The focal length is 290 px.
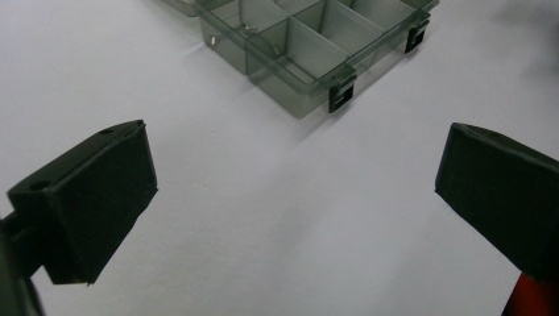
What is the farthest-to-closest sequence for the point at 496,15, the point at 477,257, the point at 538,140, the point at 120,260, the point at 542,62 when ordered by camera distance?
the point at 496,15
the point at 542,62
the point at 538,140
the point at 477,257
the point at 120,260

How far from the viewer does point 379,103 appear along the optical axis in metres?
0.248

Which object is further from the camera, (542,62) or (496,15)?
(496,15)

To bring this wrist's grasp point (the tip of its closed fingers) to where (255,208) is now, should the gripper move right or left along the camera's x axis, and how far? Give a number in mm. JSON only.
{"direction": "left", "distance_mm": 21}

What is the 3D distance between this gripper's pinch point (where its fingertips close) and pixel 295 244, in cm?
9.4

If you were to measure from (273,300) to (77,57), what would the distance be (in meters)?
0.255

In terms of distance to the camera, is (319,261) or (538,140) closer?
(319,261)

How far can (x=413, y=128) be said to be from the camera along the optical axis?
237 millimetres

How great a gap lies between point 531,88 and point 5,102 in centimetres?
45.9

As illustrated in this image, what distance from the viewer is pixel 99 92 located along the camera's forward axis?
22.8cm

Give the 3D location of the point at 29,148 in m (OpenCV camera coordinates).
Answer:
(-0.174, -0.007, 0.198)

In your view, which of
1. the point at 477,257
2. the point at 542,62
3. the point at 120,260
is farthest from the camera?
the point at 542,62

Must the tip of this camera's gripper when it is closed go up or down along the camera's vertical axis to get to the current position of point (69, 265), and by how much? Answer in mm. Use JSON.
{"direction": "down", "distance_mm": 27}

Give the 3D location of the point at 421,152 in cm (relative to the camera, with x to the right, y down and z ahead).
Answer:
(11.2, -0.5, 22.6)

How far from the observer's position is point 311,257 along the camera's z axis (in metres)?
0.177

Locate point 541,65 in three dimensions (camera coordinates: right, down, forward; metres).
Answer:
(0.274, -0.098, 0.298)

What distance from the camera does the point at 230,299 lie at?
0.161 meters

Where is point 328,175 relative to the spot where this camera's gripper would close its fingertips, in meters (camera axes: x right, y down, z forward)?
(0.031, 0.017, 0.099)

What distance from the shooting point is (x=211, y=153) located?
8.21 inches

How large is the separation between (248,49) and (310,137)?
8.2 centimetres

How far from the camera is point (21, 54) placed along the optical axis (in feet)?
0.794

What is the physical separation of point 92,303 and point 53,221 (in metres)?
0.132

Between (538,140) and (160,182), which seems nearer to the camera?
(160,182)

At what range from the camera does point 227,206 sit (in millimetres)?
189

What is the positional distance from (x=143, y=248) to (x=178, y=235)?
0.021 metres

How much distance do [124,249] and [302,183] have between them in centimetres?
11.9

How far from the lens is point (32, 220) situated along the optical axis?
0.179 feet
